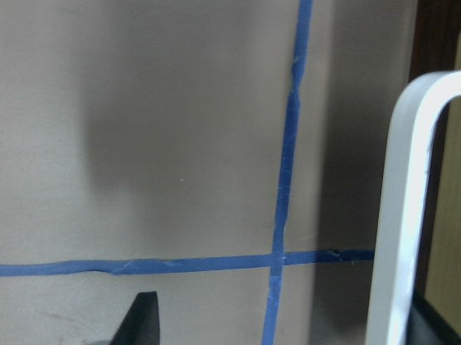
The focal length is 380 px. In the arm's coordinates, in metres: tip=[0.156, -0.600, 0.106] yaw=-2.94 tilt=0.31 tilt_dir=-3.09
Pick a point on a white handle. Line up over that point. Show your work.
White handle: pixel (403, 209)
Spot straight below the gripper: (210, 219)
Error right in the image ≈ 0.052 m
Error up in the image ≈ 0.036 m
Image right, in the arm's axes = (cos(yaw), sin(yaw)) = (cos(-2.94), sin(-2.94)) = (-0.980, -0.200)
Image up, in the arm's axes = (-sin(yaw), cos(yaw)) = (0.200, -0.980)
Move = error right · image right + error up · image up = 0.052 · (-0.980, -0.200) + 0.036 · (0.200, -0.980) = (-0.044, -0.046) m
Target = tip + move = (0.156, -0.600) + (-0.044, -0.046) = (0.112, -0.646) m
Distance to move = √((-0.044)² + (-0.046)²) = 0.064 m
Lined up before moving (within 0.02 m)? 0.064 ≥ 0.02, so no
